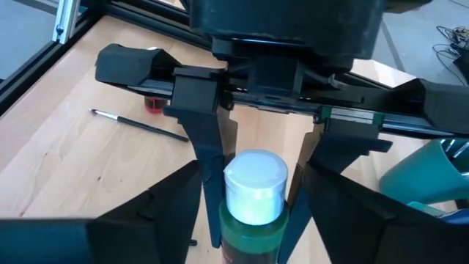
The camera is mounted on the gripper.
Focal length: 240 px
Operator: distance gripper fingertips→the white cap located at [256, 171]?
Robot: approximately 1.1 centimetres
